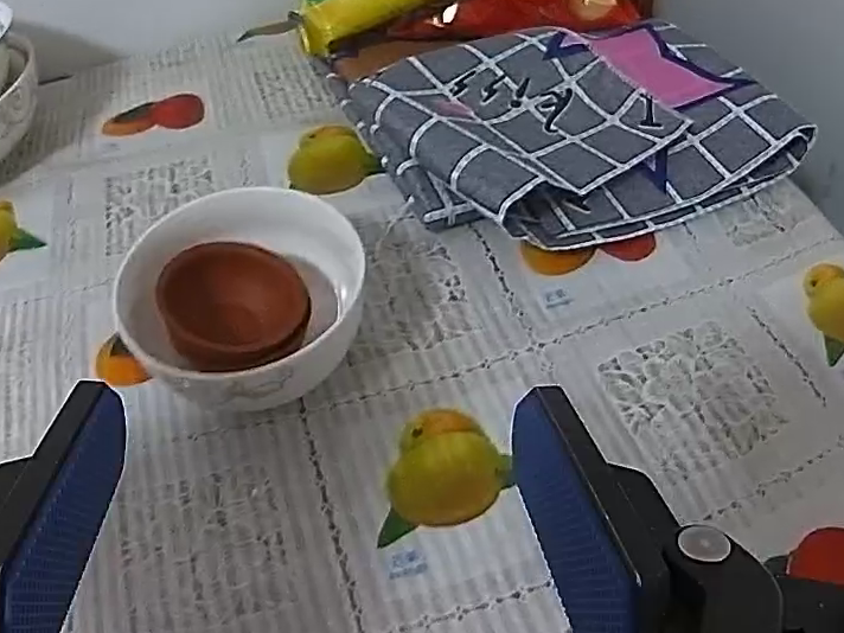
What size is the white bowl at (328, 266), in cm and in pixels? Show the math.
Actual size ≈ 11.9 cm
Edge pixels: (114, 299), (362, 299)
Size in the image = 362 - 114 = 248 px
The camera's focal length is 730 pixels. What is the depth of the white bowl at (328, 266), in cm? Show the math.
Depth = focal length · actual size / size in the image = 730 · 11.9 / 248 = 35.0 cm
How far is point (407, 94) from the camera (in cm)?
45.3
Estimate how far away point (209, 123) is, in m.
0.55
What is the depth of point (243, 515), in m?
0.31
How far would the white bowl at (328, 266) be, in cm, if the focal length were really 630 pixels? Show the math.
Depth = focal length · actual size / size in the image = 630 · 11.9 / 248 = 30.2 cm
